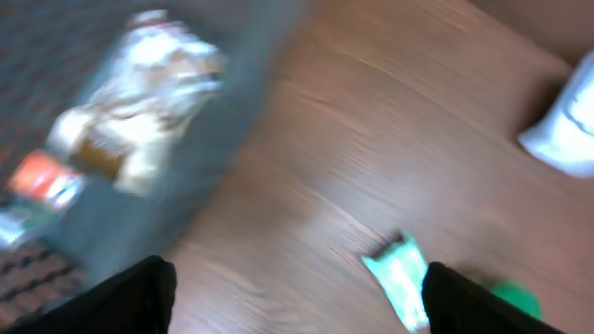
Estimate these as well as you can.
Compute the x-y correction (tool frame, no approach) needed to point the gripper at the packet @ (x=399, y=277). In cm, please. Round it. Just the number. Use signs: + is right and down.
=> [14, 25]
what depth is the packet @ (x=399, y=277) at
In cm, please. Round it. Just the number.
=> 41
